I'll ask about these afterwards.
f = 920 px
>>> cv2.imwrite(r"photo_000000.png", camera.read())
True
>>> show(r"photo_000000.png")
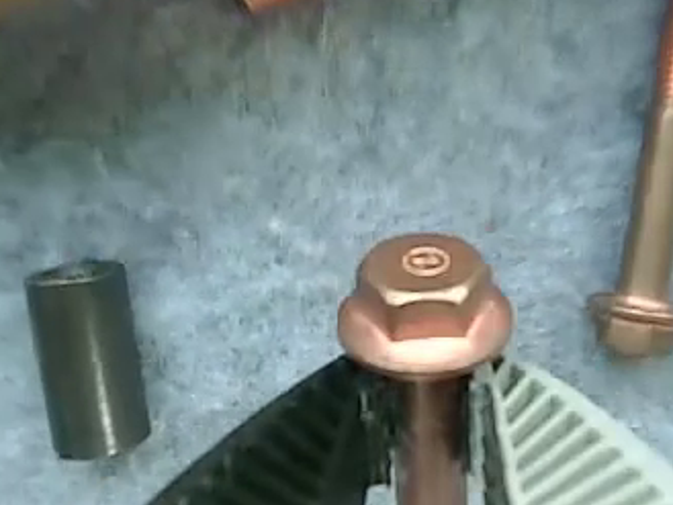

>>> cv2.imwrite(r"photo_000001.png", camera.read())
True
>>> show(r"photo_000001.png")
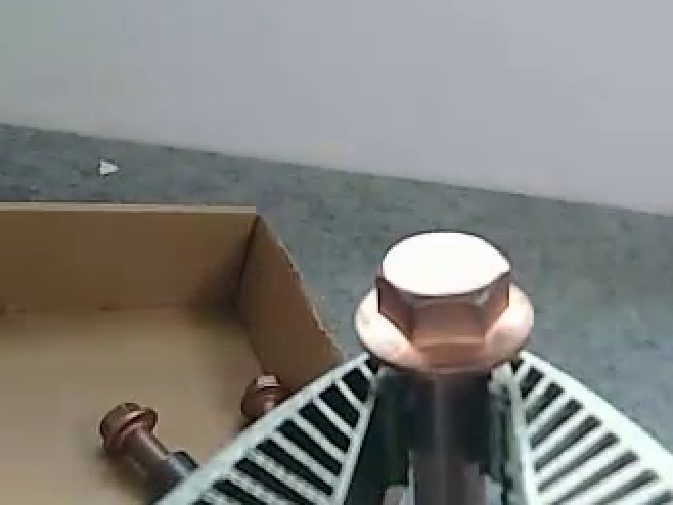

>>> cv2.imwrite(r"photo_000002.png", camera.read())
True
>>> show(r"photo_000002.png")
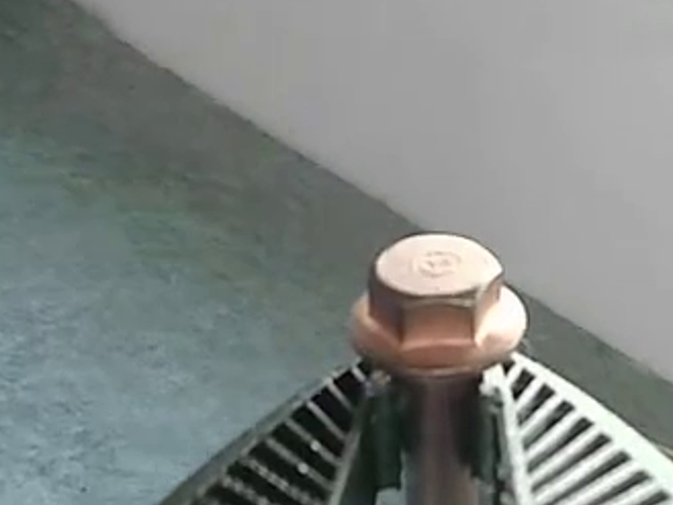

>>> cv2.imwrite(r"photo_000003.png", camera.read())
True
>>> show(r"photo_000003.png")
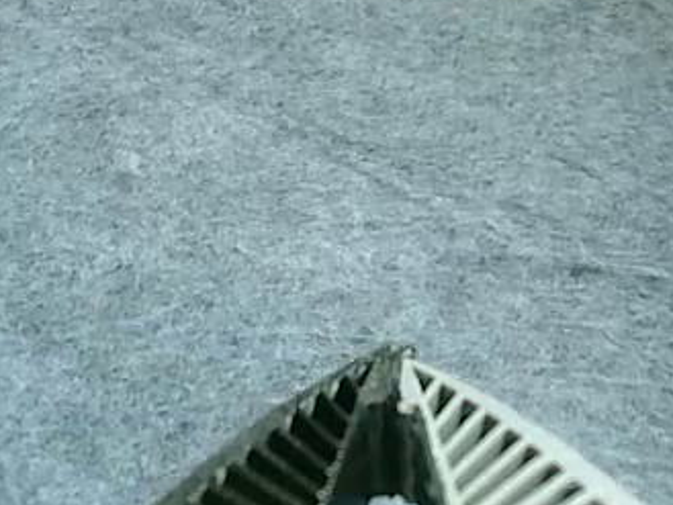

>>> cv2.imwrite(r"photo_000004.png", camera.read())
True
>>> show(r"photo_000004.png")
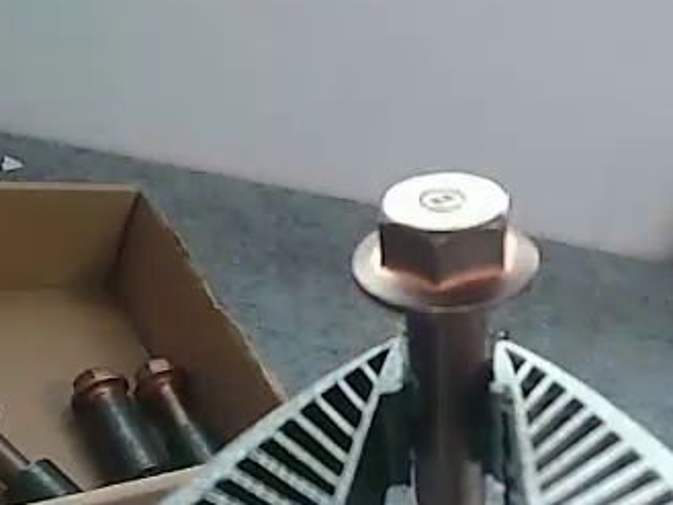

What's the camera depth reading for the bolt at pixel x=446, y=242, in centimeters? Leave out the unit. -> 10.4
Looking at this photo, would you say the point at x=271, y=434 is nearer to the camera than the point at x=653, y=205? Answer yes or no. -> yes
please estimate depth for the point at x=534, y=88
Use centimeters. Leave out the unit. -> 54.4
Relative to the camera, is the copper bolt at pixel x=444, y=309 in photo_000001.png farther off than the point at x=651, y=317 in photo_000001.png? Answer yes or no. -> no
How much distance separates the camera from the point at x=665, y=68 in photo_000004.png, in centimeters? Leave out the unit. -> 55.9
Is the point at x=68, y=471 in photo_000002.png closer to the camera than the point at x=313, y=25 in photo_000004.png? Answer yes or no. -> yes
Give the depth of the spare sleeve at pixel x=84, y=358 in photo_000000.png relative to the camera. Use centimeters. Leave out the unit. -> 17.6
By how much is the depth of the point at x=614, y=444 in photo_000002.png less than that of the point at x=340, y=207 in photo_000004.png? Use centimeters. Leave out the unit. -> 44.9
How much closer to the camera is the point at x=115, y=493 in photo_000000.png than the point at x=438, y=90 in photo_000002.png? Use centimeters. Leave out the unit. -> 35.0
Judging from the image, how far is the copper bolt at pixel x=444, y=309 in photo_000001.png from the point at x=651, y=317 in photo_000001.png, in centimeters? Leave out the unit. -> 43.7
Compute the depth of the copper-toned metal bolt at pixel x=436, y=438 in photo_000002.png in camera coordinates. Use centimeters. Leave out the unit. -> 11.8
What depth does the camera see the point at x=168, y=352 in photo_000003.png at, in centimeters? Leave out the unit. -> 21.0
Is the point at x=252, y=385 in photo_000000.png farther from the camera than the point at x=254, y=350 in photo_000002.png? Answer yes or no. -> no
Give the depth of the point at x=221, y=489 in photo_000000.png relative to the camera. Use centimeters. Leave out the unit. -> 10.2
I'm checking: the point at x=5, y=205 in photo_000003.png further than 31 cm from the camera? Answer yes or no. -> no
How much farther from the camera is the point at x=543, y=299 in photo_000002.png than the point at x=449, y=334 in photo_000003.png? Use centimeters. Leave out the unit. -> 34.9
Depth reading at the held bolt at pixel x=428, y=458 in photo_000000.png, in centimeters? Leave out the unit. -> 11.7
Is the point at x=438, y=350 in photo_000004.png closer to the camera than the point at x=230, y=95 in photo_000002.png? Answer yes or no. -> yes
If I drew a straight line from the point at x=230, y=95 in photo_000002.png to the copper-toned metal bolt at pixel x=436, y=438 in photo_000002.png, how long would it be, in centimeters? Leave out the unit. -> 52.6
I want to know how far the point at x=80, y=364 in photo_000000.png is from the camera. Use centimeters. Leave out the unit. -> 17.6
